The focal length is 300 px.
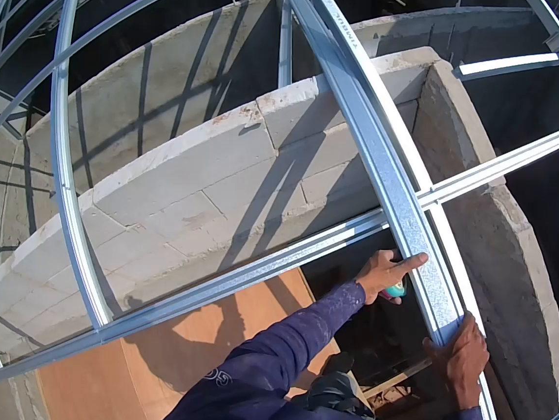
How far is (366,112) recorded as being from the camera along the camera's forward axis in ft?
2.272

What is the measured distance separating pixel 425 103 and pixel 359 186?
49.3 centimetres

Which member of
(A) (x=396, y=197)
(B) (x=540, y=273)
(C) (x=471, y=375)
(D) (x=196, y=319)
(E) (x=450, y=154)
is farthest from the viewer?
(D) (x=196, y=319)

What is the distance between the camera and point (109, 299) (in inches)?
55.95

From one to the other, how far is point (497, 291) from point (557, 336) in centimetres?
33.4

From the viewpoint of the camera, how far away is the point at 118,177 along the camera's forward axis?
84.5cm

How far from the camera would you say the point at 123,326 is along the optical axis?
2.321 feet

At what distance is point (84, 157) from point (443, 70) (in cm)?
390.5

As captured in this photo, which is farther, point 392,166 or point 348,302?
point 392,166

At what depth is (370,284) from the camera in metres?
0.485

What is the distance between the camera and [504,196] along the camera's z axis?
0.753 meters

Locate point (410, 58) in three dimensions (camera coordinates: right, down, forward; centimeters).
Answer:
(39.5, -49.4, 80.1)

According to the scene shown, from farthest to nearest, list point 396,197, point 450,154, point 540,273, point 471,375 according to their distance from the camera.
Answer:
point 450,154 > point 540,273 > point 396,197 > point 471,375

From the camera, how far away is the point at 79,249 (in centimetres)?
80.4

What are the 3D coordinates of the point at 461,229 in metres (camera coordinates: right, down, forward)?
(0.741, 0.077, 1.067)

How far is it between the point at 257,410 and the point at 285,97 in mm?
781

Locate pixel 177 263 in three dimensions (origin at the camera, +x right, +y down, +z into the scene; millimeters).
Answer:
(-484, 241, 1335)

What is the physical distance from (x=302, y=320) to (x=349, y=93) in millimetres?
575

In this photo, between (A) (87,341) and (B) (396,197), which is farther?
(A) (87,341)

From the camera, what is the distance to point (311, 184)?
4.075 feet

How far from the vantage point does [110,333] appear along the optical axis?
71.2cm

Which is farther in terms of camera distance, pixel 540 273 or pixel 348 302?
pixel 540 273

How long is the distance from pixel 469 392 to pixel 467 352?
0.231ft
